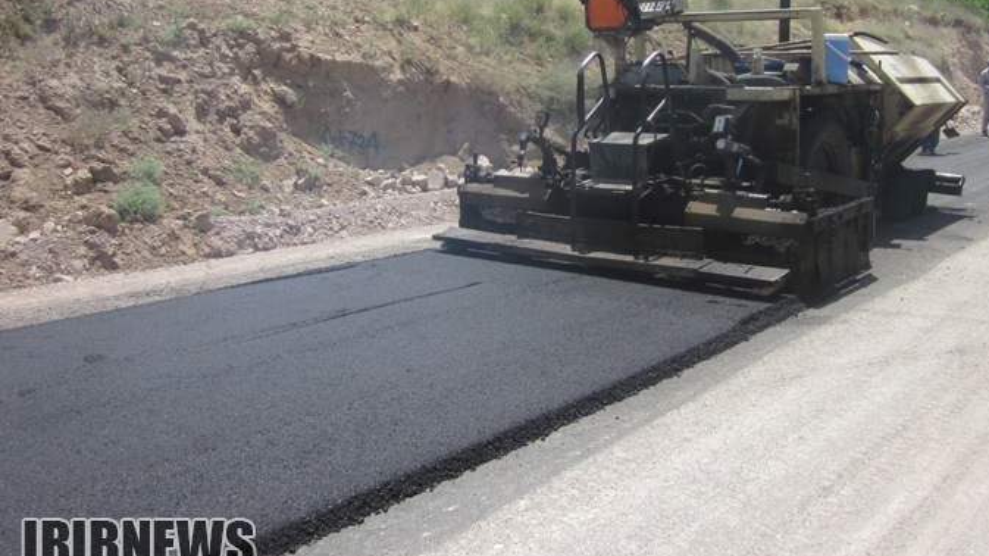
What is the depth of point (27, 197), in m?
8.969
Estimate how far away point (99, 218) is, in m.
8.977
